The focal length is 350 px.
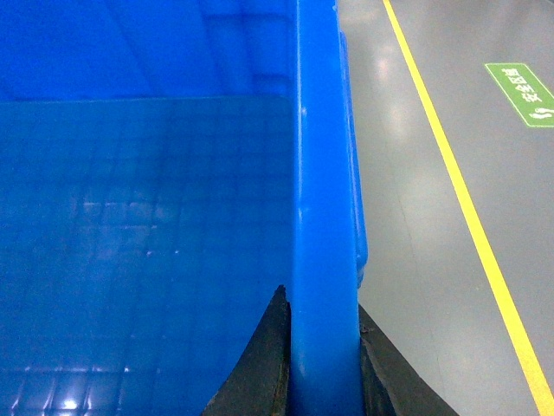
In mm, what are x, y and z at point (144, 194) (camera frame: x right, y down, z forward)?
(-111, -16, 277)

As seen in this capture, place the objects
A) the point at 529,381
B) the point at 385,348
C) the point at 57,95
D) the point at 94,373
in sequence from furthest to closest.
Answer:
the point at 529,381 → the point at 57,95 → the point at 94,373 → the point at 385,348

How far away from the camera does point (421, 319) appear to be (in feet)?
3.679

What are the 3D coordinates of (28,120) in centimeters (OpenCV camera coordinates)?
(-22.9, -8.4, 30.9)

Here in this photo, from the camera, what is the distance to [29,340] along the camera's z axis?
236 millimetres

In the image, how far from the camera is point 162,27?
0.240 metres

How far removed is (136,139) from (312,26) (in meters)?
0.222

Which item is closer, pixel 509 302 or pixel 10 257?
pixel 10 257

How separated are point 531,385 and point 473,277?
0.356m

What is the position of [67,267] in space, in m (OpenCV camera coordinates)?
(-0.160, 0.039, 0.254)

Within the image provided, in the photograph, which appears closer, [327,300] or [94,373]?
[327,300]

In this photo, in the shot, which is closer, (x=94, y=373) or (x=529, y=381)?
(x=94, y=373)

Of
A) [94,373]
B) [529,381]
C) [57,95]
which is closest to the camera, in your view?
[94,373]

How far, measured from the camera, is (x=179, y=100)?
1.006ft

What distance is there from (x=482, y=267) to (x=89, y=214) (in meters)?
1.350

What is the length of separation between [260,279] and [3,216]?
20.6 cm

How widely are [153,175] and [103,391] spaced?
15.8 centimetres

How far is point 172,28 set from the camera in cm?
24.1

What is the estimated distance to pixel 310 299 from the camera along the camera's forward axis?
0.080 meters

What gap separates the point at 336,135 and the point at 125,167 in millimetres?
239

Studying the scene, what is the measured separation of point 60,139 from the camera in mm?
302

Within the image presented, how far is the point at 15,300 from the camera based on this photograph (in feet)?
0.812

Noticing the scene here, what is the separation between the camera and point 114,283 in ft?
0.809
